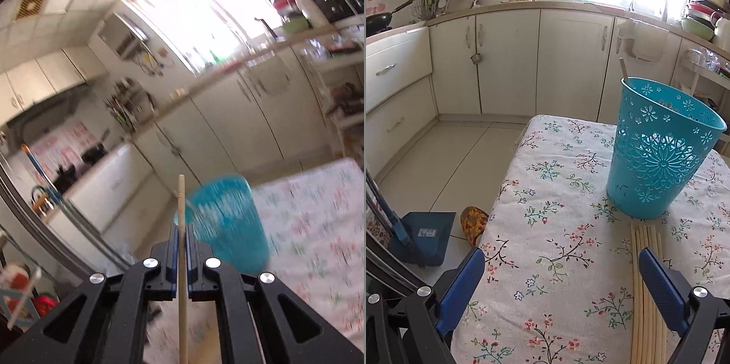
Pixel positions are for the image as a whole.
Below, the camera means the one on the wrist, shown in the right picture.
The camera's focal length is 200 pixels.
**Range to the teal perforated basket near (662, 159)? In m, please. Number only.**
0.181

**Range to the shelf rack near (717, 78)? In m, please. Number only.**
0.569

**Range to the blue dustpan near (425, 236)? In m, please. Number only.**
0.654

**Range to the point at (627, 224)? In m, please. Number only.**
0.248

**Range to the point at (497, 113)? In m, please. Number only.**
1.239

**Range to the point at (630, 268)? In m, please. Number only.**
0.202

